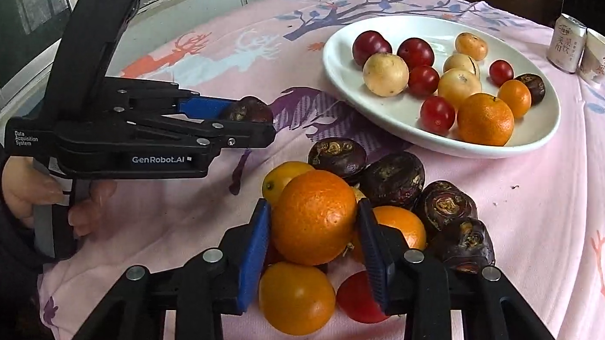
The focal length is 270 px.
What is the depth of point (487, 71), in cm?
26.5
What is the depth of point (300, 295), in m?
0.101
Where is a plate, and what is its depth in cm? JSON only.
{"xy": [399, 129], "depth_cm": 17.1}
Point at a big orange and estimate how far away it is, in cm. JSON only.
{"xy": [315, 215], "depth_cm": 10.6}
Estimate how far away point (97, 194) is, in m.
0.127
